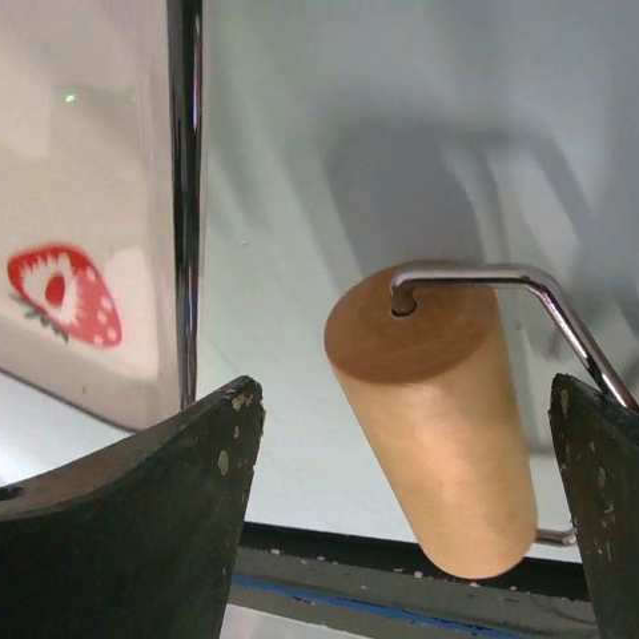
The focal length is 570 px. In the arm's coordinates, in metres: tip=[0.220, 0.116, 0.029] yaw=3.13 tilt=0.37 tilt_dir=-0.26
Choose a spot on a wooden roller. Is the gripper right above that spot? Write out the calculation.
Wooden roller: pixel (420, 365)
Going straight down, the gripper lands at: (404, 388)
Error right in the image ≈ 0.010 m
Error up in the image ≈ 0.031 m
Image right, in the arm's axes = (cos(yaw), sin(yaw)) = (cos(3.13), sin(3.13)) = (-1.000, 0.012)
Image up, in the arm's axes = (-sin(yaw), cos(yaw)) = (-0.012, -1.000)
Move = error right × image right + error up × image up = 0.010 × (-1.000, 0.012) + 0.031 × (-0.012, -1.000) = (-0.010, -0.031) m
Goal = tip + move = (0.220, 0.116) + (-0.010, -0.031) = (0.210, 0.085) m
Length of the move = √((-0.010)² + (-0.031)²) = 0.033 m
Lined up (within 0.02 m)? 0.033 ≥ 0.02, so no
